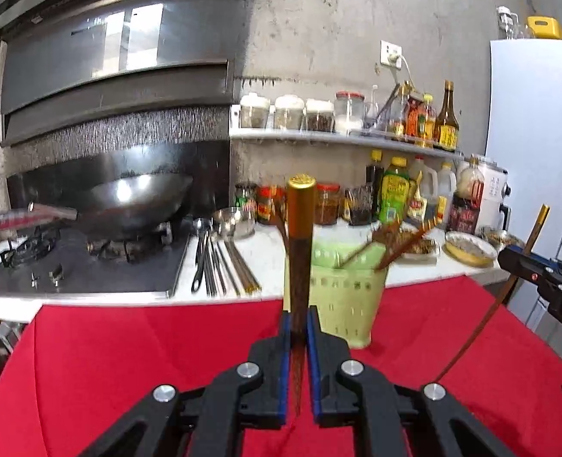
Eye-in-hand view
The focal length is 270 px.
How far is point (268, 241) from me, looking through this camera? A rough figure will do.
about 28 in
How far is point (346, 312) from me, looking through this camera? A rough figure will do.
about 14 in
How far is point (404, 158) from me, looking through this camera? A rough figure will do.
about 33 in
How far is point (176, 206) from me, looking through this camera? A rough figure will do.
about 23 in
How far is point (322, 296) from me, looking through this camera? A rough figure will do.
about 13 in
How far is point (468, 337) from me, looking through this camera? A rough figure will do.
about 14 in
